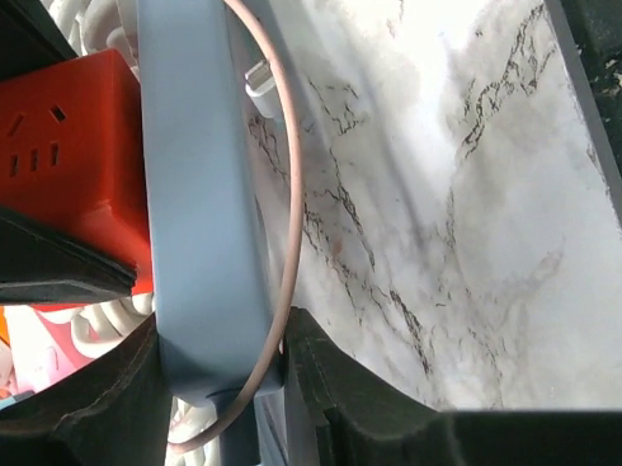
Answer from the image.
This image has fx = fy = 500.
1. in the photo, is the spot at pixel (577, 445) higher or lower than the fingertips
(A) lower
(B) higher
A
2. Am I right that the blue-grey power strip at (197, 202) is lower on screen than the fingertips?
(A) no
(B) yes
A
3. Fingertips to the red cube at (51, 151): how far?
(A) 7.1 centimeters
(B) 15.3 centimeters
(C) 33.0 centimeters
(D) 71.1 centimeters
A
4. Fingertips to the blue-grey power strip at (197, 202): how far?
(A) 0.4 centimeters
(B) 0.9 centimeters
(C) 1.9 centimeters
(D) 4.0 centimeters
D
